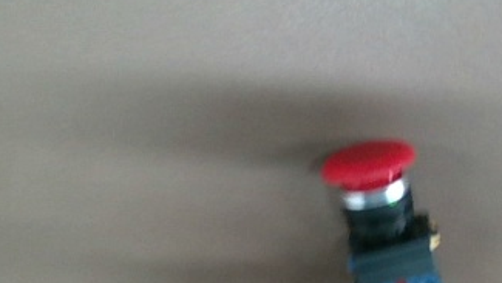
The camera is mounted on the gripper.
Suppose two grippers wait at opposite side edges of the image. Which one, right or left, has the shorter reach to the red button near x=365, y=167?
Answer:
right
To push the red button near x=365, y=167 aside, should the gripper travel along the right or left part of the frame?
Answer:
right
